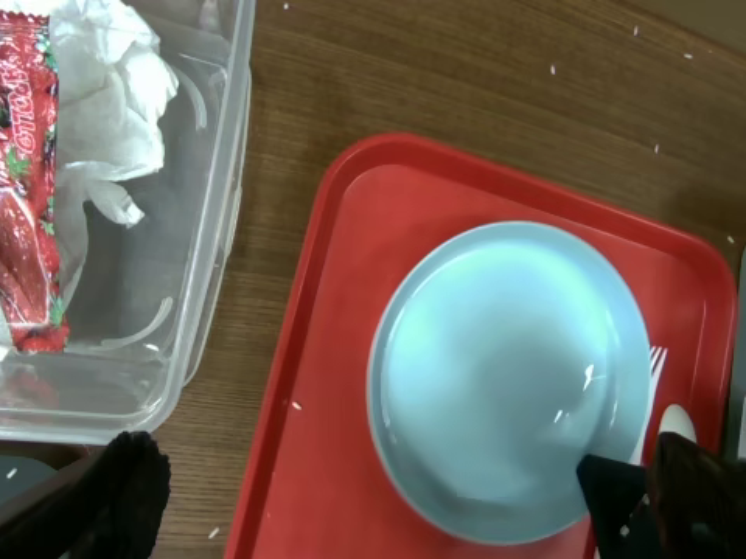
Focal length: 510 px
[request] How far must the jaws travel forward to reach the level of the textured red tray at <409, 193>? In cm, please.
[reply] 21.9 cm along the approach axis.
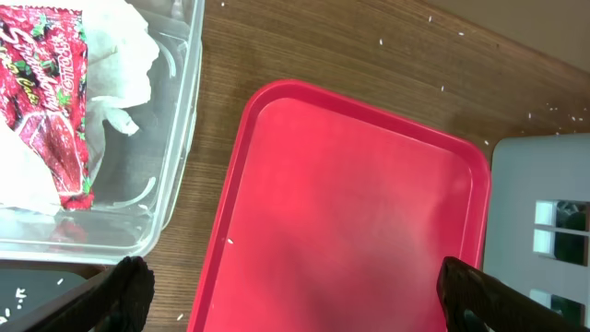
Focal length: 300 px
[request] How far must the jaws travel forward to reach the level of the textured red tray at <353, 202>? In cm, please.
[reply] 19.4 cm along the approach axis.
